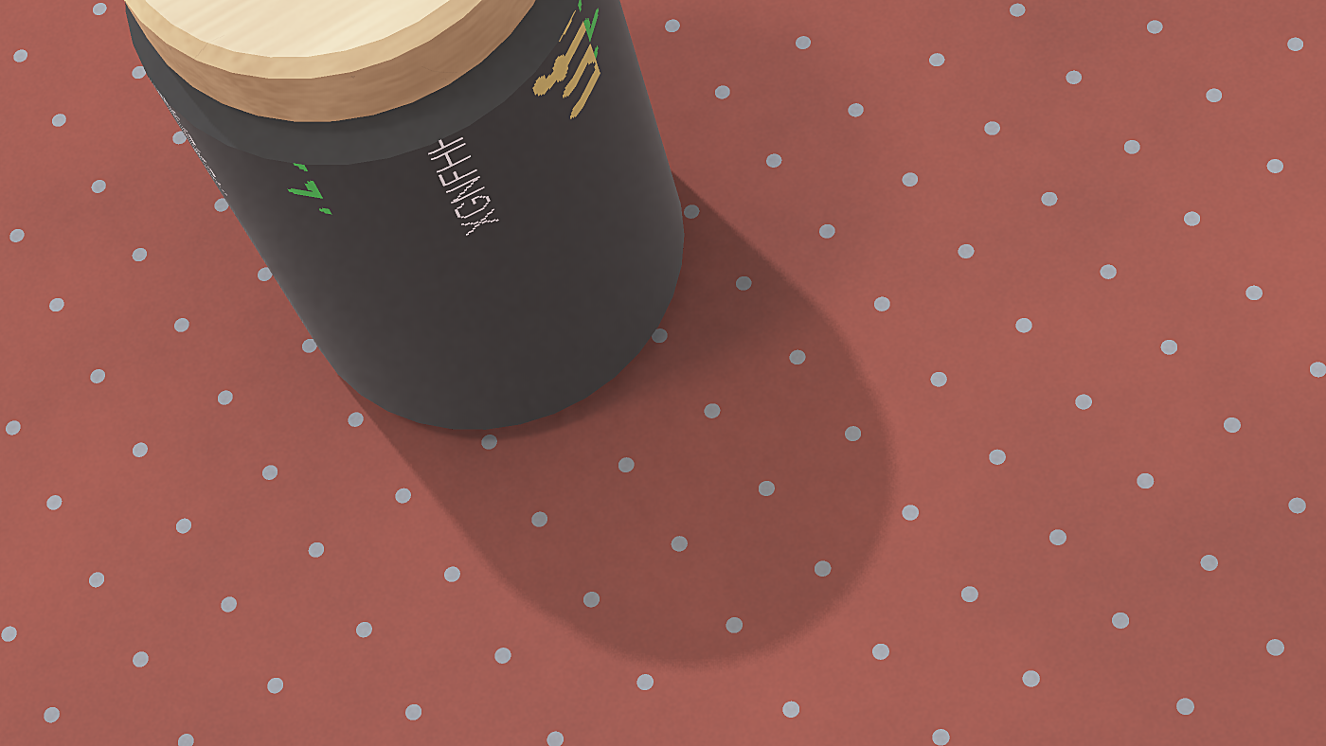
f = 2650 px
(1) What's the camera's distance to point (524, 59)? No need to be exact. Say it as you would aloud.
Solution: thirty-five centimetres
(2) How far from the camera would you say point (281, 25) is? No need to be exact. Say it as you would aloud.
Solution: thirty-four centimetres
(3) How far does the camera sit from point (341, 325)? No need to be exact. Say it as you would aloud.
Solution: forty-one centimetres
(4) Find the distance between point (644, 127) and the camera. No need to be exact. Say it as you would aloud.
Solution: forty centimetres
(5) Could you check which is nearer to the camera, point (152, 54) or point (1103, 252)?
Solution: point (152, 54)
